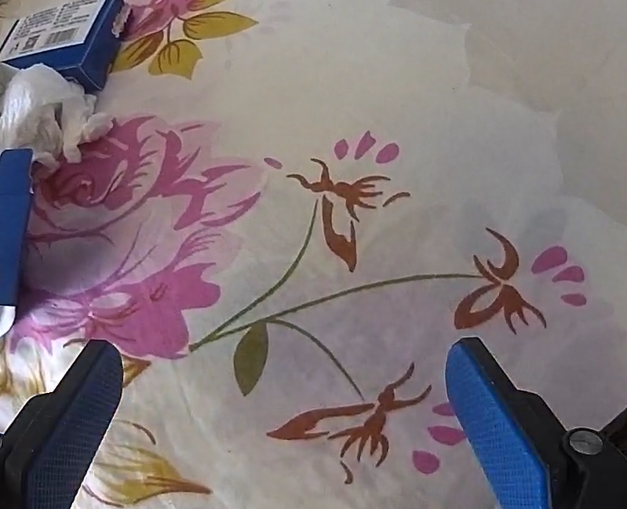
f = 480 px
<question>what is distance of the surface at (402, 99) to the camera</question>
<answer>0.193 m.</answer>
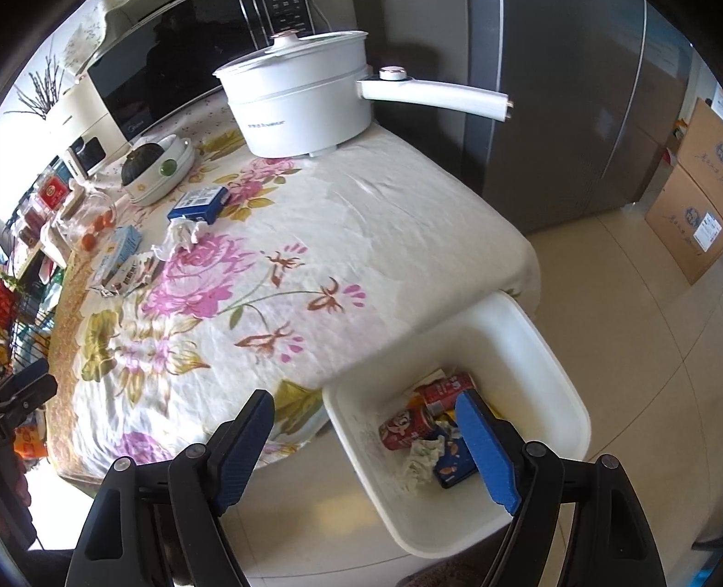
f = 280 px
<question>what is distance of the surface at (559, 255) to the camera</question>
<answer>0.586 m.</answer>
